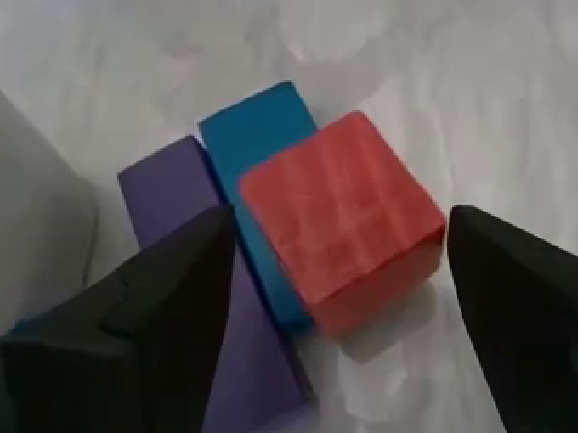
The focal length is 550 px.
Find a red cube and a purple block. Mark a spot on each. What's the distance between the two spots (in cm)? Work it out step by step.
Red cube: pixel (342, 221), depth: about 10.4 cm
Purple block: pixel (172, 194), depth: about 14.6 cm
Gap across the image: about 4.0 cm
Depth gap = 14.6 - 10.4 = 4.2 cm
Total distance = sqrt(gap across the image^2 + depth gap^2) = sqrt(4.0^2 + 4.2^2) = 5.8 cm
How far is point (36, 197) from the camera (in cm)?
13.5
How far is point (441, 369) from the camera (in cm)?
12.6
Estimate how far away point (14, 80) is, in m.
0.202
